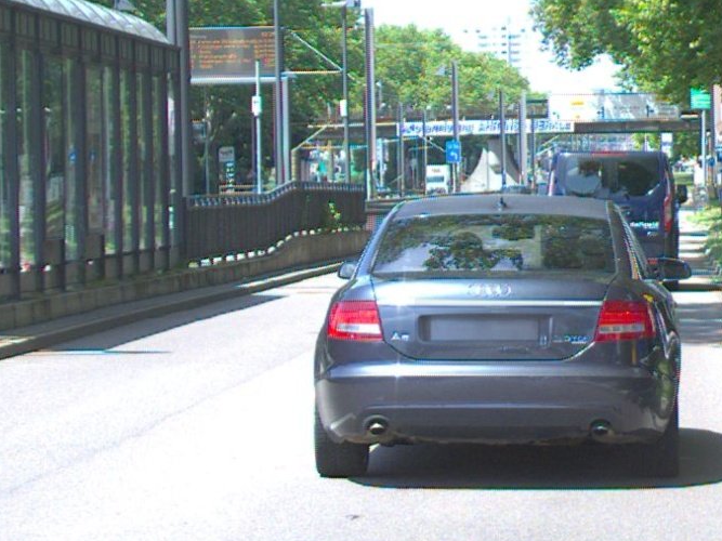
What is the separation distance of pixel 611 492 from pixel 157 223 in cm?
2514

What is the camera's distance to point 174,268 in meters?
43.5

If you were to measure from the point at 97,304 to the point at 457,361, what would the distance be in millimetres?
20052

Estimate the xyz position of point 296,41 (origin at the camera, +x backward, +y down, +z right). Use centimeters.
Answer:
(-6350, -388, -111)

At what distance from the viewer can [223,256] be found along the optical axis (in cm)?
4773

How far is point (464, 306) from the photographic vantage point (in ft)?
57.3

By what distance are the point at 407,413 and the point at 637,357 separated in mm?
1117

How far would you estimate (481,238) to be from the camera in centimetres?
1805

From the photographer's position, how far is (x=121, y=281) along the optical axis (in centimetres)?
3955

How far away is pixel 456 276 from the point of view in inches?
691

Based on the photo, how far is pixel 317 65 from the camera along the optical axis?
64031 mm

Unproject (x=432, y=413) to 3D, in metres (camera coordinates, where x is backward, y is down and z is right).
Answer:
(-17.43, 0.67, 0.33)

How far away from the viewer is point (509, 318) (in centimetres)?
1760

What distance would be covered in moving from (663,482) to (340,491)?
1.60 metres

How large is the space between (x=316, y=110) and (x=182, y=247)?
1817 cm

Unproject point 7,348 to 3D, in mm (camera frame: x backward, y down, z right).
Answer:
(-29581, 619, -2788)

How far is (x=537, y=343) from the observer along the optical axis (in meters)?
17.5
